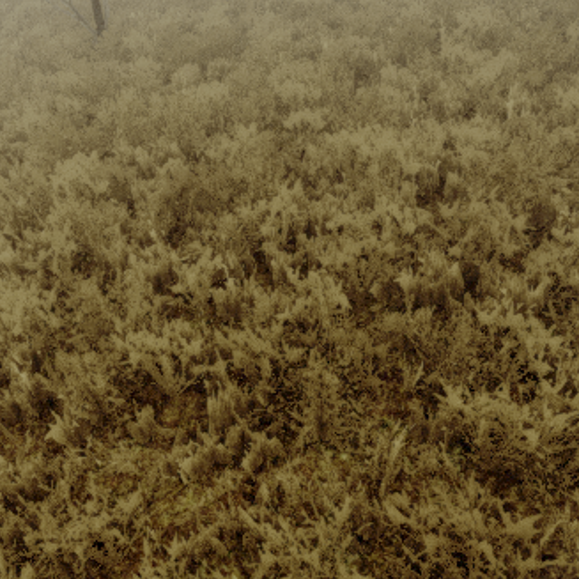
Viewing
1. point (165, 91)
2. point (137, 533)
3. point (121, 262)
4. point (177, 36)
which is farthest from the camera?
point (177, 36)

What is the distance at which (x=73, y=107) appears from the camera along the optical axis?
7211 millimetres

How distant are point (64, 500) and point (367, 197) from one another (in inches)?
144

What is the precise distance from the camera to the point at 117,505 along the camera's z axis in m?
3.13

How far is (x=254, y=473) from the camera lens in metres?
3.56

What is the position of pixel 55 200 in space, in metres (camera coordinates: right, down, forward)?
(-2.23, -0.85, 5.15)

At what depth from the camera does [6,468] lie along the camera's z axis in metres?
3.54

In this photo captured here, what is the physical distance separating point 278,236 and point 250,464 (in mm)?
2142

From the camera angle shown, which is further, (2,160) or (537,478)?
(2,160)

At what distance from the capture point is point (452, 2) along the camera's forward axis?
8571 millimetres

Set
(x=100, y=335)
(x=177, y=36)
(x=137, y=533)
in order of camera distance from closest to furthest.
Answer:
(x=137, y=533), (x=100, y=335), (x=177, y=36)

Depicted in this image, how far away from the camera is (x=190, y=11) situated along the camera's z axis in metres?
10.6

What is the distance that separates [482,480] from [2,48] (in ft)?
31.9

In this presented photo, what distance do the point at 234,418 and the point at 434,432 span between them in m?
1.24

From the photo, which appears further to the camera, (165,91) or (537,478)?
(165,91)

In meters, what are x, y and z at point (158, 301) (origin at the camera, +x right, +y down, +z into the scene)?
(-1.01, 0.08, 4.25)

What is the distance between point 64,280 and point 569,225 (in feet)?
14.4

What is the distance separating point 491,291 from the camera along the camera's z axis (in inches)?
173

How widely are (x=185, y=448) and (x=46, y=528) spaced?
934mm

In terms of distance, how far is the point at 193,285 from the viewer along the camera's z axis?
4451mm

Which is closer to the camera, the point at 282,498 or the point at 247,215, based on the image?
the point at 282,498

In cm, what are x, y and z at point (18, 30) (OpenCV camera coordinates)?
(-521, -496, 1013)

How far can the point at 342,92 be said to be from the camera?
6731 millimetres
